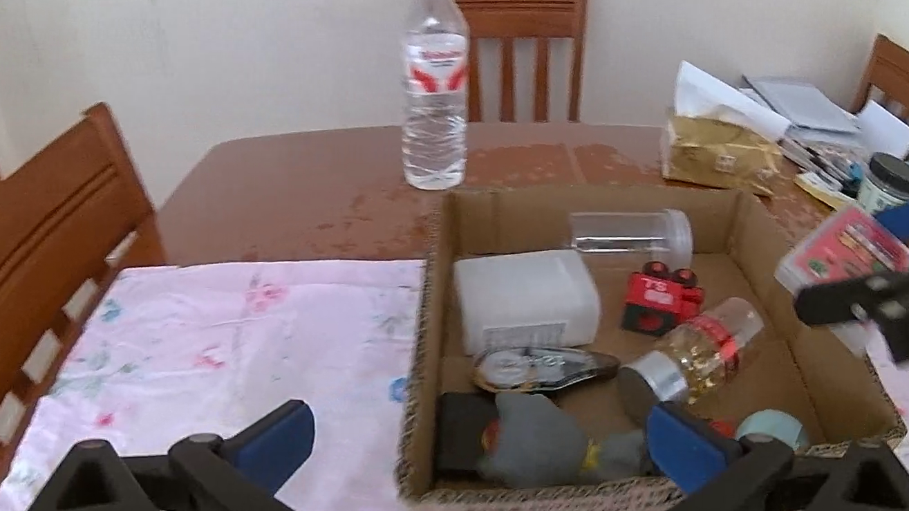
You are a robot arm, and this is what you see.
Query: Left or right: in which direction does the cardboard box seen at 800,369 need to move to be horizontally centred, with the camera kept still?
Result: left
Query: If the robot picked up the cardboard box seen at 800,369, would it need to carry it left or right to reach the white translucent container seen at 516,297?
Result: left
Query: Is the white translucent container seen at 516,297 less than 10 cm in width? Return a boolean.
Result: true
